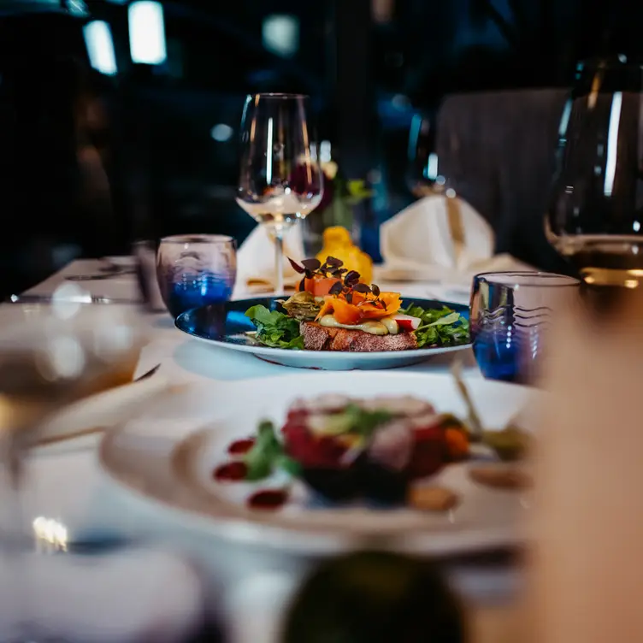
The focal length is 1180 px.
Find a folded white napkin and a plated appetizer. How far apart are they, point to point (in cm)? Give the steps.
Folded white napkin: at (439, 243), depth ≈ 154.4 cm
Plated appetizer: at (360, 453), depth ≈ 65.1 cm
Difference across the image ≈ 22.1 cm
Depth difference = 154.4 − 65.1 = 89.3 cm
Total distance = √(difference across the image² + depth difference²) = √(22.1² + 89.3²) = 92.0 cm
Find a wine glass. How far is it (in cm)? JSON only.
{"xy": [278, 166], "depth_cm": 127.2}
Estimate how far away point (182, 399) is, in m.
0.792
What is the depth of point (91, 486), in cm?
72.9
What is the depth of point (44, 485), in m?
0.727
